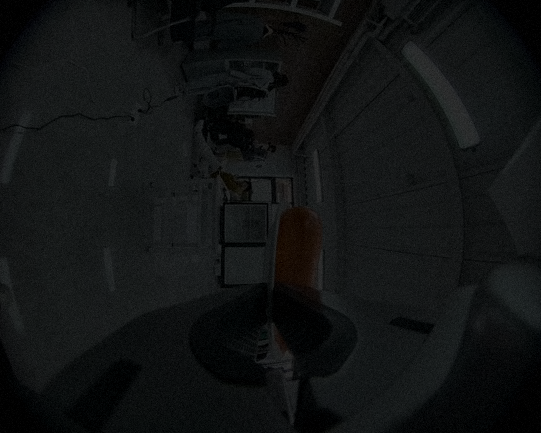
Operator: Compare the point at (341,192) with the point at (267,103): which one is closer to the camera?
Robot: point at (267,103)
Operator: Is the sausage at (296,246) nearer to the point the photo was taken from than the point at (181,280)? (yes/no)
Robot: yes
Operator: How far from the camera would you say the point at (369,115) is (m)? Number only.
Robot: 1.50
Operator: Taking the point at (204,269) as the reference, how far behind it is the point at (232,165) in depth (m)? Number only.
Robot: 1.39
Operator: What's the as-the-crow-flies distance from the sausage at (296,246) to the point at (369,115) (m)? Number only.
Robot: 2.58
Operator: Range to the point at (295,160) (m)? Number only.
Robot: 4.22
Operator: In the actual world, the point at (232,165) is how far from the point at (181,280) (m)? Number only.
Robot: 3.43
